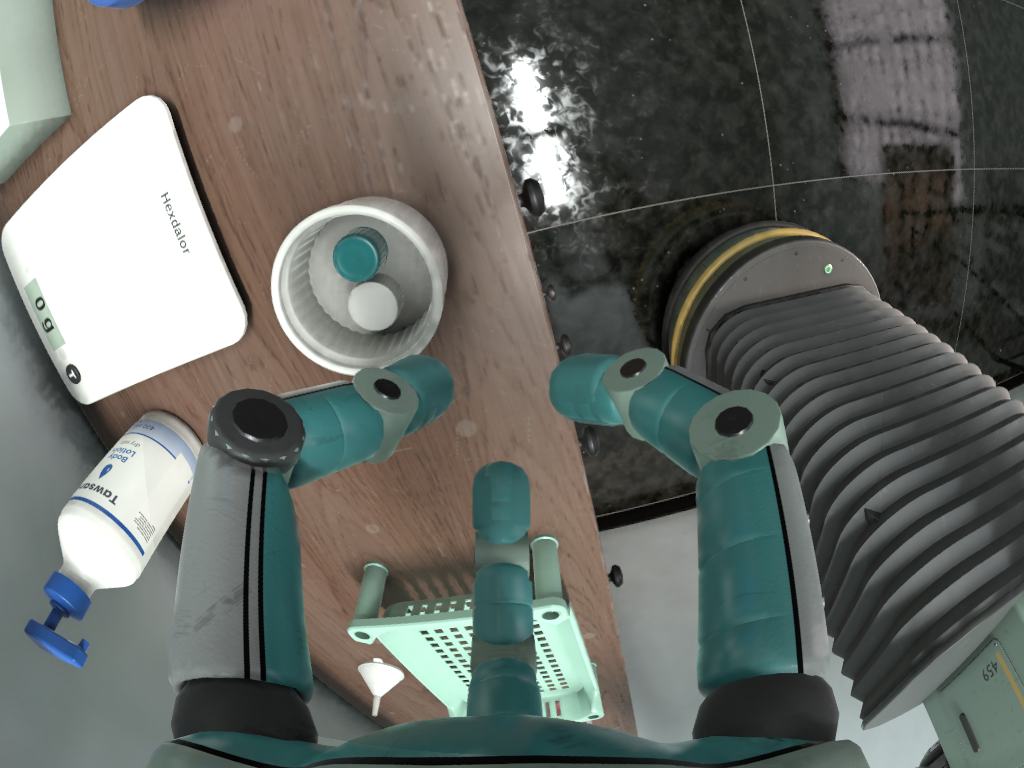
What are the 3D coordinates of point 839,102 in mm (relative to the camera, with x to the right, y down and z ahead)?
(818, -703, 831)

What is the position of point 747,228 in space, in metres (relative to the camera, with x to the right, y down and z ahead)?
(0.524, -0.346, 0.922)

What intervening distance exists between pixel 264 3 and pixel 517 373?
0.273 m

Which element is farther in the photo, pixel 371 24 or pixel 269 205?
pixel 269 205

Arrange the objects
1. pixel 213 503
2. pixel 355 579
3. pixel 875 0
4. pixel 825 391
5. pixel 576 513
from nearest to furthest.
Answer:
1. pixel 213 503
2. pixel 576 513
3. pixel 355 579
4. pixel 825 391
5. pixel 875 0

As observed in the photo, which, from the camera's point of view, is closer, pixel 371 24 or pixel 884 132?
pixel 371 24

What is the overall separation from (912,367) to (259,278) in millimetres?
837

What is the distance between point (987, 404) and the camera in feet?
1.441

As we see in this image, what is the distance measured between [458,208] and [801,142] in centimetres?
110.0

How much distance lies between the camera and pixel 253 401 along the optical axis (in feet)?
0.247

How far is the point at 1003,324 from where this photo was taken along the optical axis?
3.704 ft

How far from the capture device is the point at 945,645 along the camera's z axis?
0.261 m

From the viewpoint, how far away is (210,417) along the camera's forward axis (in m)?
0.068

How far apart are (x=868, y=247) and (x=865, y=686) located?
113.8cm

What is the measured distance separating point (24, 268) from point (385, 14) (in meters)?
0.330

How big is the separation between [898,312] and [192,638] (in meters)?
1.052

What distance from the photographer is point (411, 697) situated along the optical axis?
556mm

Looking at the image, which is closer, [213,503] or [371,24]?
[213,503]

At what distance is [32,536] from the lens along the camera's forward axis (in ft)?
0.748

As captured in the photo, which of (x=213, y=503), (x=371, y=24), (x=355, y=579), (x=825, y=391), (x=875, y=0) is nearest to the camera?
(x=213, y=503)

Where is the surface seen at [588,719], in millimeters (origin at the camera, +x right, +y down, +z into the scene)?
(88, 385, 443)

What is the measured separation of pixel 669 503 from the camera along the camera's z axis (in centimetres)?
144.5

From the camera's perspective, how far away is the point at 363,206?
19.7 cm
